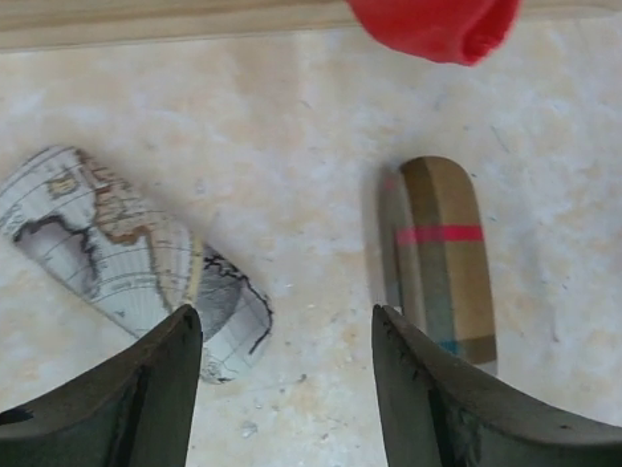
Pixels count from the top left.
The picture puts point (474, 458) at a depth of 7.0 centimeters.
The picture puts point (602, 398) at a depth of 38.7 centimeters.
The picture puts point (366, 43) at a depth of 36.8 centimeters.
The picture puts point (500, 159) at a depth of 39.1 centimeters.
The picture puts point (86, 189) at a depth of 25.4 centimeters.
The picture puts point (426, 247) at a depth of 31.2 centimeters.
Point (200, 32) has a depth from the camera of 31.8 centimeters.
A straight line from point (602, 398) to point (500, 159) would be 19.2 centimeters long.
